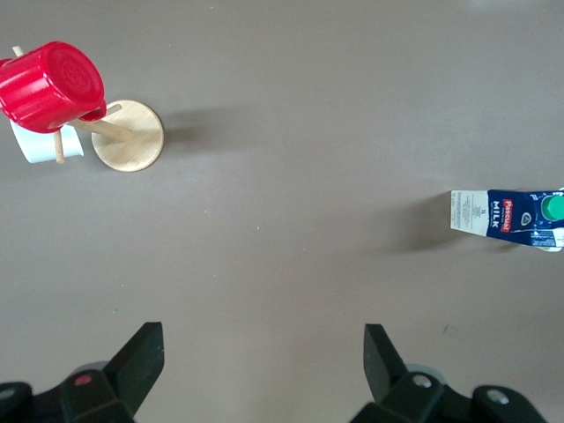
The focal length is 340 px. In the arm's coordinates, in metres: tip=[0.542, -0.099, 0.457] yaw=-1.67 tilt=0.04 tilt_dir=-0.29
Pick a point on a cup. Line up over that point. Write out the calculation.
Cup: at (51, 85)
Going straight down, the gripper lands at: (277, 236)
Offset right in the picture ≈ -0.197 m
Offset up in the picture ≈ 0.175 m
Picture right, in the arm's axes = (cos(yaw), sin(yaw)) = (cos(-1.67), sin(-1.67)) = (-0.099, -0.995)
Picture up, in the arm's axes = (-sin(yaw), cos(yaw)) = (0.995, -0.099)
Move = offset right × picture right + offset up × picture up = -0.197 × (-0.099, -0.995) + 0.175 × (0.995, -0.099) = (0.194, 0.179) m
New position = tip + move = (0.542, -0.099) + (0.194, 0.179) = (0.736, 0.080) m
Length of the move = √(0.194² + 0.179²) = 0.264 m
Lined up to begin with (within 0.02 m)? 0.264 ≥ 0.02, so no
